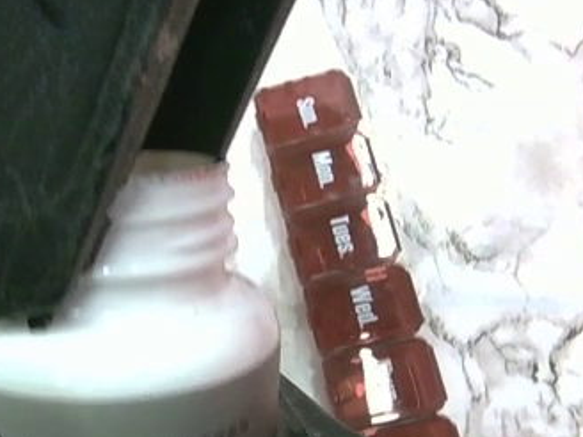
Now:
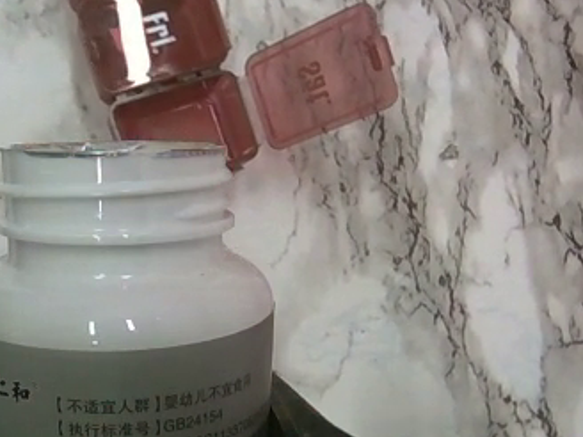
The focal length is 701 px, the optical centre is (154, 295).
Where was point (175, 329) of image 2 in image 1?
moved
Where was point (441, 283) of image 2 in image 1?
out of view
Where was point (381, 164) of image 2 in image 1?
out of view
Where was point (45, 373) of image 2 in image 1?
moved
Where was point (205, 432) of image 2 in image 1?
moved
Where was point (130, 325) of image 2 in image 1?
moved
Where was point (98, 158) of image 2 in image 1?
moved
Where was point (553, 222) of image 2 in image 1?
out of view
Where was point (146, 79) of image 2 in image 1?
out of view
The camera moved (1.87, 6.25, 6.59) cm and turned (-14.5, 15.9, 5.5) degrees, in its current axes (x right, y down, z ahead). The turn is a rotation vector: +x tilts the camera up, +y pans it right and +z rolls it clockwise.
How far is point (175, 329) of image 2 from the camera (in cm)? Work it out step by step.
Same point in image 1: it moved, so can't triangulate
Depth by eye ≈ 9.4 cm
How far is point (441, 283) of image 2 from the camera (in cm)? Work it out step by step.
Same point in image 1: out of view, so can't triangulate
Depth by eye ≈ 22.7 cm
